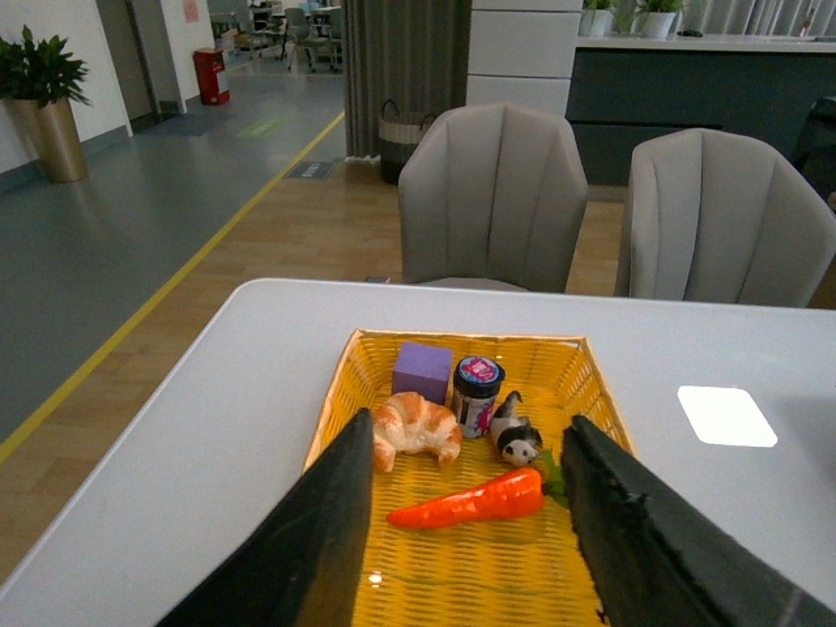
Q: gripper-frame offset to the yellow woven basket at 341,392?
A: It's 8.6 centimetres to the left, 26.2 centimetres down and 34.9 centimetres forward in the gripper's frame.
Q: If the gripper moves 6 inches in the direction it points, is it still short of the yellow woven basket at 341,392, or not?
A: yes
